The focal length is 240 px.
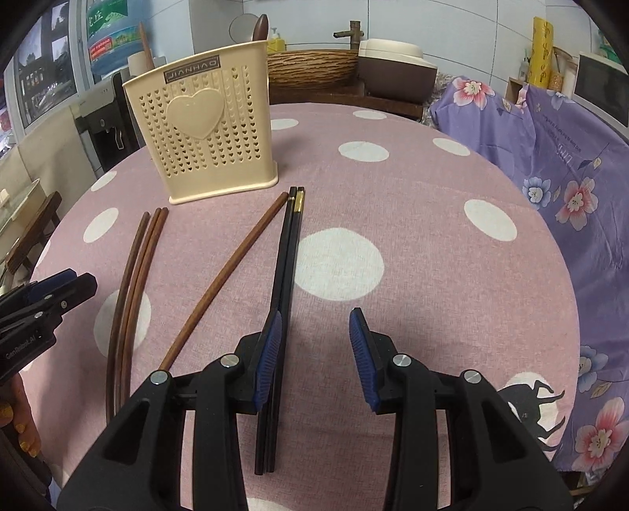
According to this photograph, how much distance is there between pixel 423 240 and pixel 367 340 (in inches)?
5.33

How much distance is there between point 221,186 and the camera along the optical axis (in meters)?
0.242

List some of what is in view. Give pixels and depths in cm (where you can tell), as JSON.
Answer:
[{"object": "purple flowered cloth", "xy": [550, 130]}, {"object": "woven basin", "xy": [314, 66], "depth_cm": 57.6}]

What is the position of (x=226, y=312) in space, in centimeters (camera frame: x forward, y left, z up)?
(15.4, 6.1, -4.0)

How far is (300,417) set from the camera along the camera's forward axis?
0.360 feet

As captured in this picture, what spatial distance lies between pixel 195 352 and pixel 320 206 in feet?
0.542

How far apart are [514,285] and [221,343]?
9.32 inches

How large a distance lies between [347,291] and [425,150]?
11.17 inches

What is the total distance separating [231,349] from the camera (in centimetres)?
13.7

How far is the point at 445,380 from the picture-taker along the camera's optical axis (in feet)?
0.229

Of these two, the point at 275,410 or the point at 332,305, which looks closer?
the point at 275,410

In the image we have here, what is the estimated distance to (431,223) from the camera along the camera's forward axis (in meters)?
0.209

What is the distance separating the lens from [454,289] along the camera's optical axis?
0.526 feet

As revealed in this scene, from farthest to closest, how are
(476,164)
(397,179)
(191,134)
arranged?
(476,164)
(397,179)
(191,134)

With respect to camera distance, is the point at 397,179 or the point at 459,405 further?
the point at 397,179

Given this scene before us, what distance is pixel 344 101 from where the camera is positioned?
60.1 centimetres

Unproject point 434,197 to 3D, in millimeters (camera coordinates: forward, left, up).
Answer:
(237, -131, 62)

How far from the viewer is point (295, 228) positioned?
0.662 ft
